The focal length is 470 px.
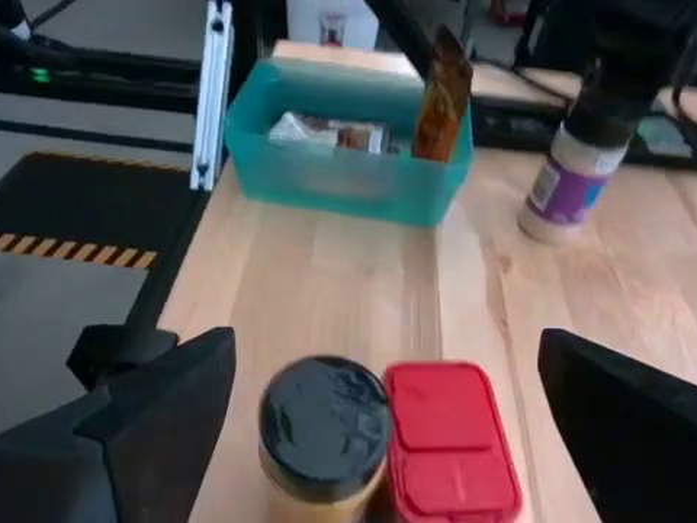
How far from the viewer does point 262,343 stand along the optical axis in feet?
0.973

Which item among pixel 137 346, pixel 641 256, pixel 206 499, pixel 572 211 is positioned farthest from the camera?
pixel 641 256

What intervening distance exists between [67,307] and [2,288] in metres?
0.208

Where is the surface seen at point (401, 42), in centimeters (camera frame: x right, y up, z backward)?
(4.5, 18.5, -39.9)

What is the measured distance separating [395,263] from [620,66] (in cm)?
19.4

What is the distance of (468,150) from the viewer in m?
0.353

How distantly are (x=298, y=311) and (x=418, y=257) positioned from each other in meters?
0.104

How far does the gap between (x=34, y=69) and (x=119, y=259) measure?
1029 mm

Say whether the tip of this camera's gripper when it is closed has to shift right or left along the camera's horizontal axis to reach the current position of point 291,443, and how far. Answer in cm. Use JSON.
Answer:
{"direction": "left", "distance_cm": 2.7}

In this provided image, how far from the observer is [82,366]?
27.7 cm

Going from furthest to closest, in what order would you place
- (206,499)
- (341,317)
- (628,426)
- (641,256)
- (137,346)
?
(641,256) → (341,317) → (137,346) → (206,499) → (628,426)

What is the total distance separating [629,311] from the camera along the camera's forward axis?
34.1 centimetres

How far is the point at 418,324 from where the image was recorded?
0.317 m

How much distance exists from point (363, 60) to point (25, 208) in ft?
4.696

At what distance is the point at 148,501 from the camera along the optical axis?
2.65 inches

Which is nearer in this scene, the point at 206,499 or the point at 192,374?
the point at 192,374

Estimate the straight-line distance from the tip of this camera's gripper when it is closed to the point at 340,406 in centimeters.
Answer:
5.5

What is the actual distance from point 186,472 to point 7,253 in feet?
5.338

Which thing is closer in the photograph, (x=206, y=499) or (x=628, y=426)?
(x=628, y=426)

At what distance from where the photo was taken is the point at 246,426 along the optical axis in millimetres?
260

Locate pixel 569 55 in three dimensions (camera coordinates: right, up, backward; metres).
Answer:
(0.619, 0.575, -1.315)

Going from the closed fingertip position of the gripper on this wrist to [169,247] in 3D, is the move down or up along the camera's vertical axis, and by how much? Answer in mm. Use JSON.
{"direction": "up", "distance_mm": 29}

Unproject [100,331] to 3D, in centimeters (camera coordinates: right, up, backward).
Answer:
(-15.3, -4.4, -28.7)

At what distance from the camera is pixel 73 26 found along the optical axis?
7.432ft

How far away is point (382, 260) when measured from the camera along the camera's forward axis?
35.3cm

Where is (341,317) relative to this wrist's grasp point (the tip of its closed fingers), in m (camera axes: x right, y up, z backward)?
(-0.014, -0.018, -0.207)

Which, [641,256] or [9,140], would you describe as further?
[9,140]
